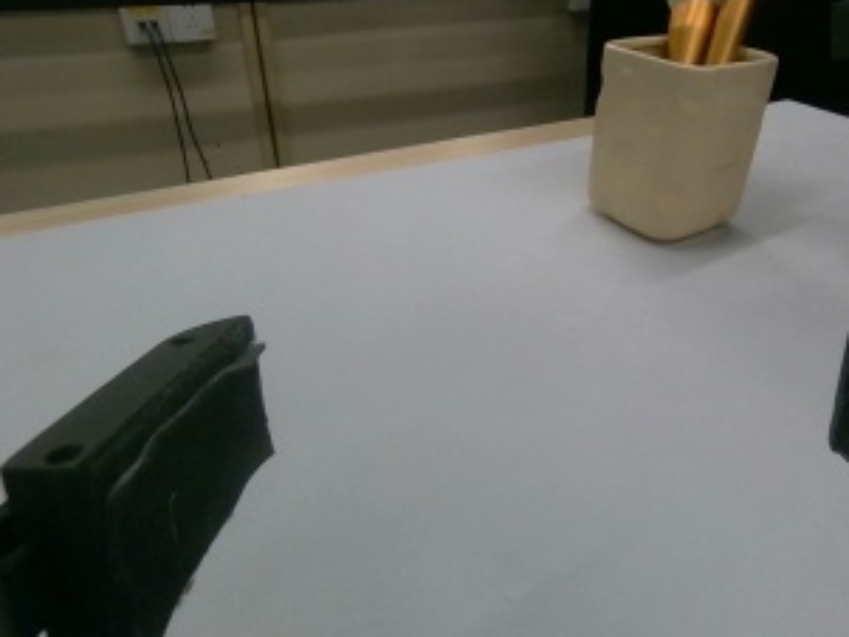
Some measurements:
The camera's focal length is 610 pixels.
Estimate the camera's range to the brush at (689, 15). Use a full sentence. In camera coordinates, the brush at (689, 15) has a depth of 14.7in.
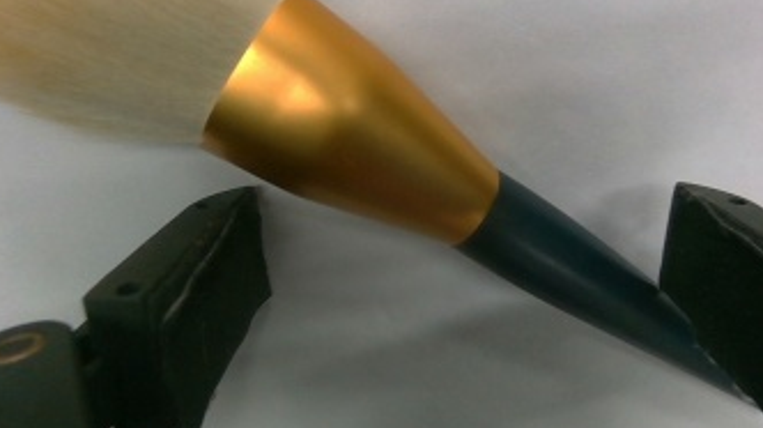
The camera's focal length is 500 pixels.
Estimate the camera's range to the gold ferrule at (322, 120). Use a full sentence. In camera coordinates, the gold ferrule at (322, 120) has a depth of 2.8in.
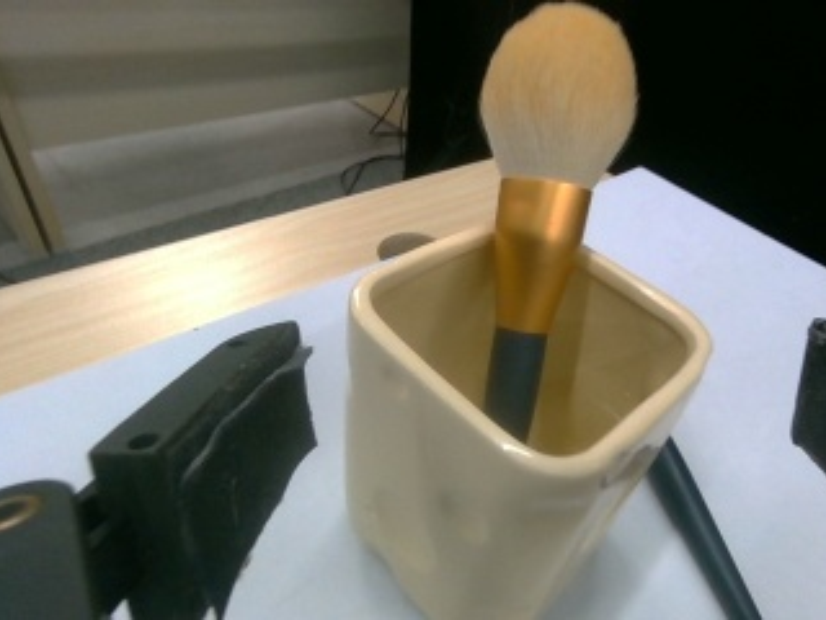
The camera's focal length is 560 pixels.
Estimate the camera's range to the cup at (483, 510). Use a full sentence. In camera coordinates, the cup at (483, 510) has a depth of 5.2in.
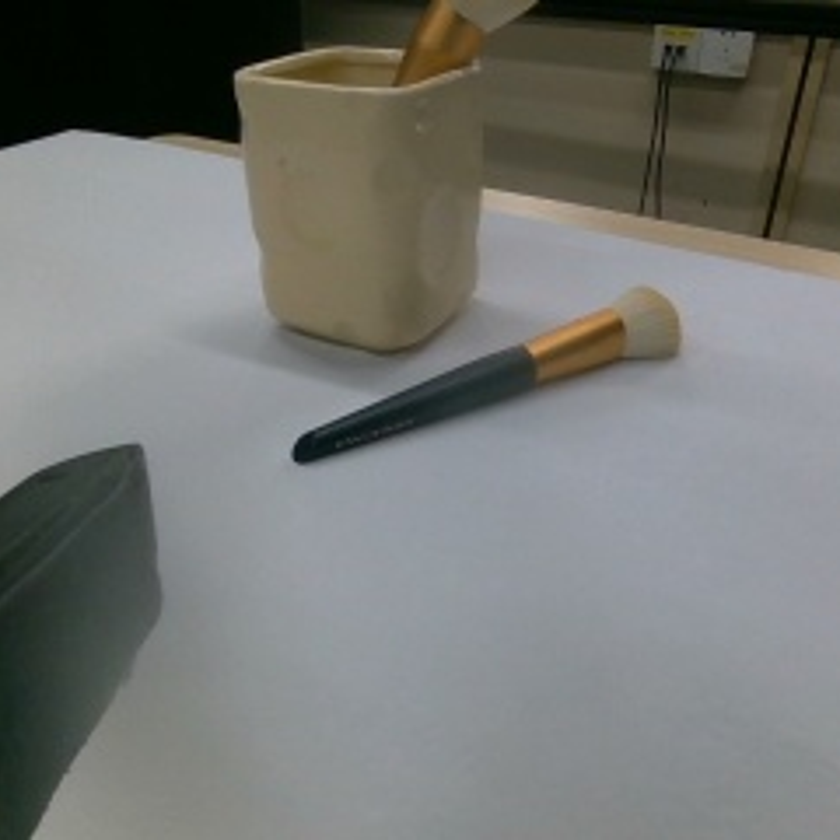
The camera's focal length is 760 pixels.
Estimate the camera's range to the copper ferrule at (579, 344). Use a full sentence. In camera coordinates, the copper ferrule at (579, 344) has a depth of 12.1in.
